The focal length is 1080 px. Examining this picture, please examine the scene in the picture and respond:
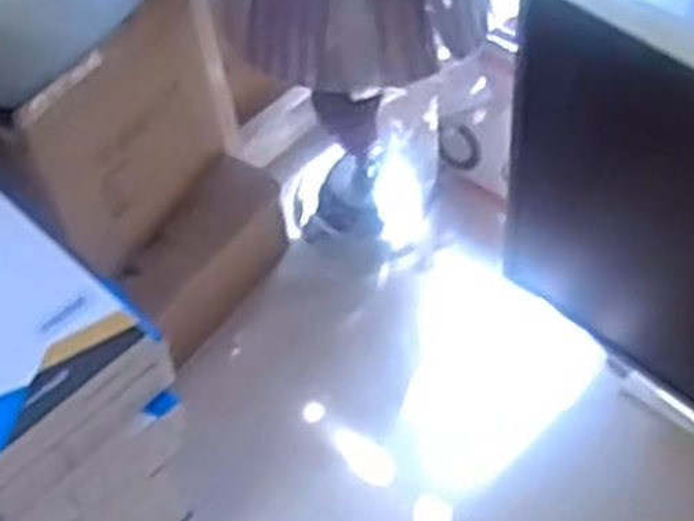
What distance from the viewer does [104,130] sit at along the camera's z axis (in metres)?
1.297

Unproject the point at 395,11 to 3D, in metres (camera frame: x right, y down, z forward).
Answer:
(0.054, -0.279, 1.195)

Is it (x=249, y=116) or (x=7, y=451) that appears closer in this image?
(x=7, y=451)

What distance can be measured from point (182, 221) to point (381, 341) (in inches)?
13.01

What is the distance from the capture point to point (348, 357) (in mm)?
1529

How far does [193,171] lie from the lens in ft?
4.978

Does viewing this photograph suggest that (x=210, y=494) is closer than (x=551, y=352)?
Yes

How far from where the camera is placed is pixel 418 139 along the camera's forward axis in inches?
56.28

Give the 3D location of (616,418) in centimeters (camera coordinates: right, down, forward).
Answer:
(35.0, 20.5, 142.0)

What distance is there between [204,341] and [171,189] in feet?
0.720

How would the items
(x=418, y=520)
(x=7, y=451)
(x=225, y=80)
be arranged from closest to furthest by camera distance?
(x=7, y=451) → (x=418, y=520) → (x=225, y=80)

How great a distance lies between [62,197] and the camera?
1.282m

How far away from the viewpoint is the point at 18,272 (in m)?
1.003

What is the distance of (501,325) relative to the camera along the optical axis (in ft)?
5.190

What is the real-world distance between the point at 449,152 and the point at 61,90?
0.641m

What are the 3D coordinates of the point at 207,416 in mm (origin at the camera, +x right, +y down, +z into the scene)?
(-188, 210, 1459)

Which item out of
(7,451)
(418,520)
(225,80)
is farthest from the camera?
(225,80)

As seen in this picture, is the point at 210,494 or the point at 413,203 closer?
the point at 210,494

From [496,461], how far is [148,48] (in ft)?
2.270

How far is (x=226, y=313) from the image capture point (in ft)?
5.086

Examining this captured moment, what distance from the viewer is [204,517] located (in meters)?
1.382

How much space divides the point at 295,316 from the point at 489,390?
292mm

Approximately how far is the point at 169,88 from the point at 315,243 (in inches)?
14.12
